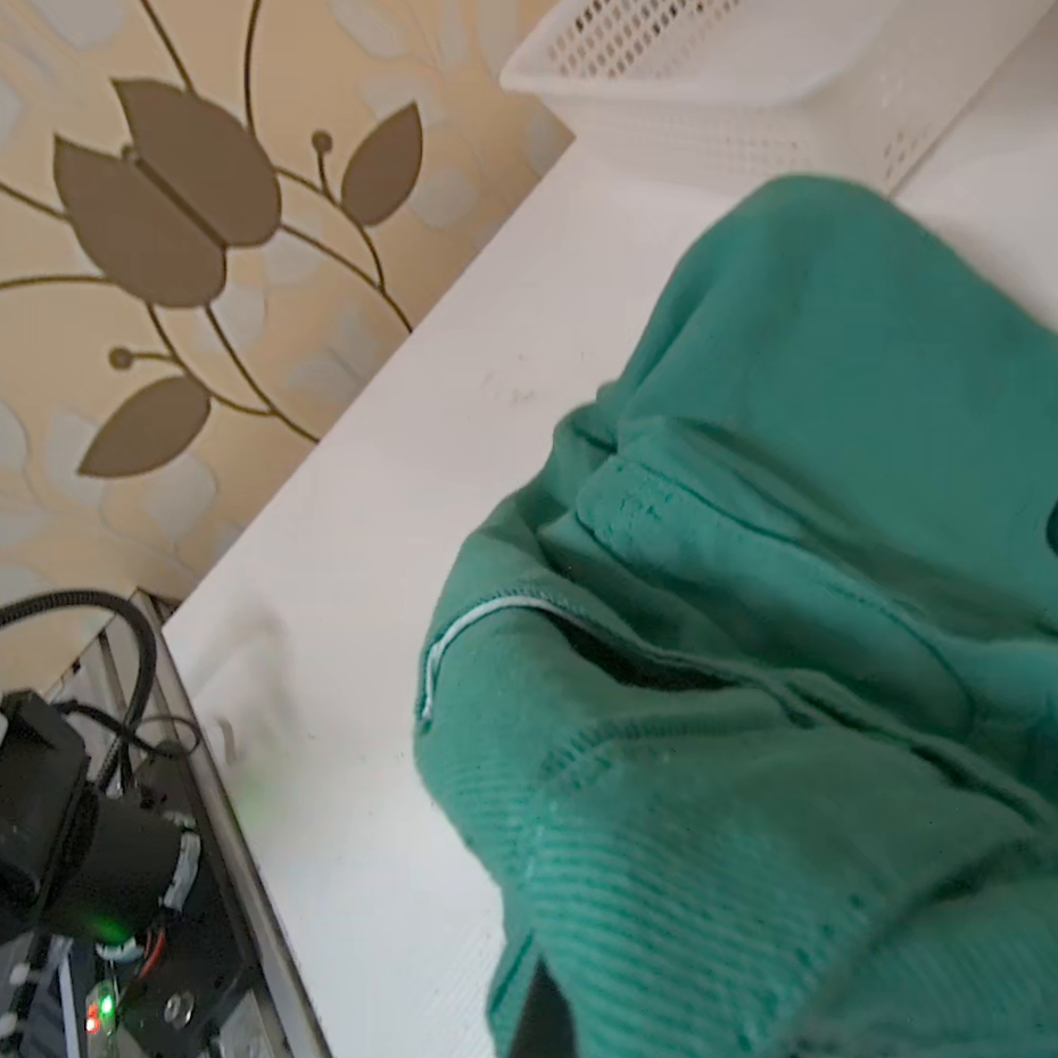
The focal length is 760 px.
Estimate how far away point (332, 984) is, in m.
0.343
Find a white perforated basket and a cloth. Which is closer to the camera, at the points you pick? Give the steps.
White perforated basket: at (790, 24), depth ≈ 60.0 cm
Cloth: at (897, 564), depth ≈ 27.8 cm
Depths: 27.8 < 60.0
Closer: cloth
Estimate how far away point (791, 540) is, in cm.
27.7
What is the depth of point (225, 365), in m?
0.668
